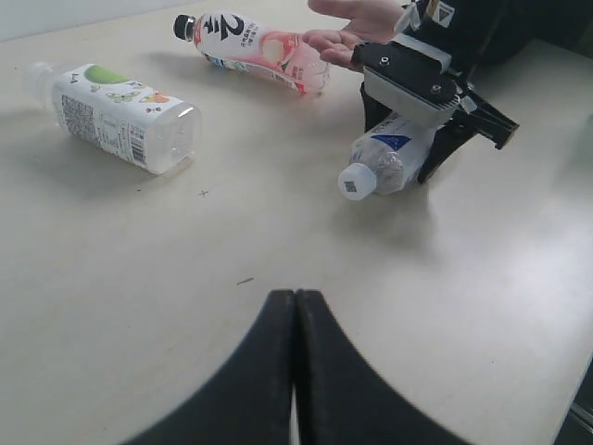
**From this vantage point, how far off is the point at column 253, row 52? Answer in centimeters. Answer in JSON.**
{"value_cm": 55}

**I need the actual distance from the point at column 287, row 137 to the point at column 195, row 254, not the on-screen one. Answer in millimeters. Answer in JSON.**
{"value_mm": 190}

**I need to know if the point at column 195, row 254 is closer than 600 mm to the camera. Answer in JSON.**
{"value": true}

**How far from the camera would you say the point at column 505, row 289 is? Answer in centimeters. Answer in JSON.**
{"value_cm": 37}

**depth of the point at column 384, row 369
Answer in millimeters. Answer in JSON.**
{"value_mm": 307}

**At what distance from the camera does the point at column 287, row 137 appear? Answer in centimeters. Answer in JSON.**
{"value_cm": 50}

